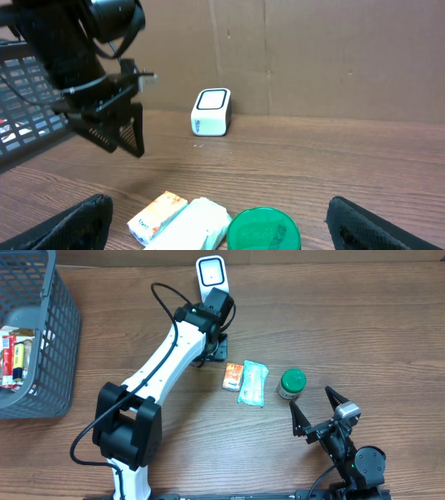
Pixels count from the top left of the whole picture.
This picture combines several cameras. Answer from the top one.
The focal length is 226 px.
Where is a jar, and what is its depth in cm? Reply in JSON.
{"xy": [264, 229], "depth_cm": 20.5}
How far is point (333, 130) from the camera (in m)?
0.519
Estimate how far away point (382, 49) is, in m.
0.476
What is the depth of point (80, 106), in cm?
26.5
